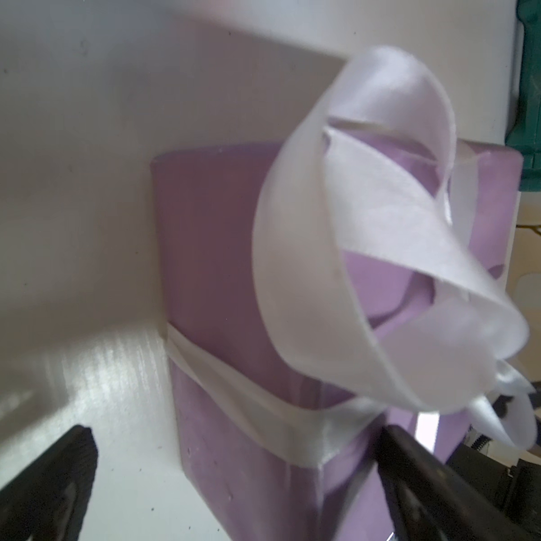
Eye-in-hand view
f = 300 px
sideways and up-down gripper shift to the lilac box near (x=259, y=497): Right by 0.7 centimetres; down by 0.9 centimetres
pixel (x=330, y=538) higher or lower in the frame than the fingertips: Lower
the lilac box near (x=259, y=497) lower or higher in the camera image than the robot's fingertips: Lower
